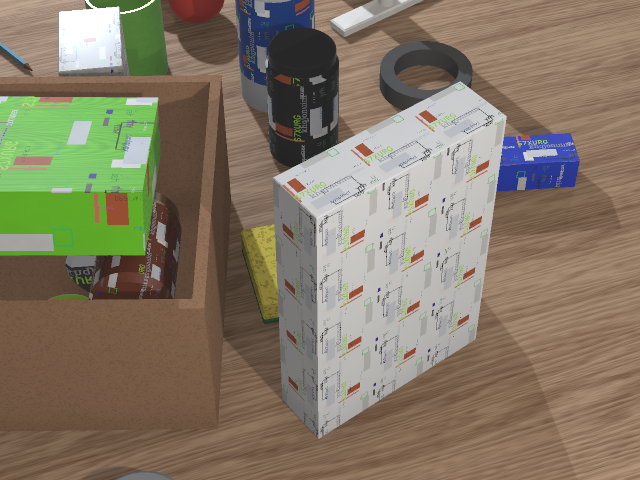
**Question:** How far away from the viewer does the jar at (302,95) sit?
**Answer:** Depth: 49.9 in.

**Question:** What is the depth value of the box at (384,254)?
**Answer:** It's about 38.8 in away.

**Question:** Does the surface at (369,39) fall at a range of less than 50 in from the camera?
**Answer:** no

